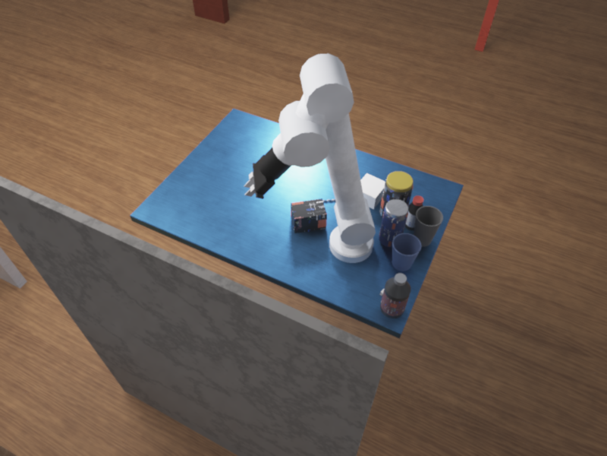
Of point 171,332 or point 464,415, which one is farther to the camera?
point 464,415

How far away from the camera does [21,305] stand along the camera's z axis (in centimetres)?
222.7

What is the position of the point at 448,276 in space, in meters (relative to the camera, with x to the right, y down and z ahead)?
(0.687, 0.228, 2.339)

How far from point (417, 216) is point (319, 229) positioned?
30.1 cm

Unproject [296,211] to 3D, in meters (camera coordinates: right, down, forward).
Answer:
(-0.022, -0.050, 1.505)

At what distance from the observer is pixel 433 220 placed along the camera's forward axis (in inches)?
58.59

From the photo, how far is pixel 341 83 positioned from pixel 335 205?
48.8cm

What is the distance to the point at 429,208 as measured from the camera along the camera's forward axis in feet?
4.818

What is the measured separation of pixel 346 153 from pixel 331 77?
8.28 inches

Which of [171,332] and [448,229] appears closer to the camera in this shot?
[171,332]

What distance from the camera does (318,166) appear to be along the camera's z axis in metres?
1.730

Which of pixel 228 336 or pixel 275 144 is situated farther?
pixel 275 144

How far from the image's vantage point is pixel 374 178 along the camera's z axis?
1.620 metres

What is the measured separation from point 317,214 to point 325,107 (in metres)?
0.512

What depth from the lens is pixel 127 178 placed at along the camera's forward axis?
2.740m

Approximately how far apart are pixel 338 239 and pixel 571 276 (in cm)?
146.3

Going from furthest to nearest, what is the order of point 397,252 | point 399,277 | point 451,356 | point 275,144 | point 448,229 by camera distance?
point 448,229, point 451,356, point 397,252, point 399,277, point 275,144

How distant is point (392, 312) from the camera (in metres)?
1.330

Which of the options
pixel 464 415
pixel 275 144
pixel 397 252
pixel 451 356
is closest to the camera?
pixel 275 144

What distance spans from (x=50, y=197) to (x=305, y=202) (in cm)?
176.6

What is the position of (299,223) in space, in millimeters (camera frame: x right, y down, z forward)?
(-13, -15, 1505)

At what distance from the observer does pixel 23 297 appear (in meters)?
2.255

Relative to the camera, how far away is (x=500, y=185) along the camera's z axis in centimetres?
272.3
